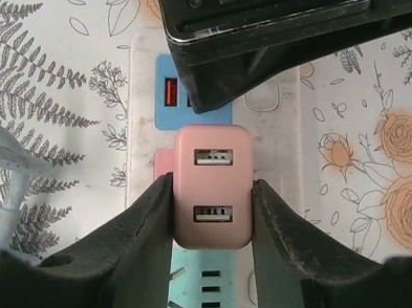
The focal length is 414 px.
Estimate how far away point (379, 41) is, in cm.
23.4
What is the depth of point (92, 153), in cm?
20.3
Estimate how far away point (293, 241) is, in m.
0.09
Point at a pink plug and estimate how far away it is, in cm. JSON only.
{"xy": [213, 167], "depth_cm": 13.1}
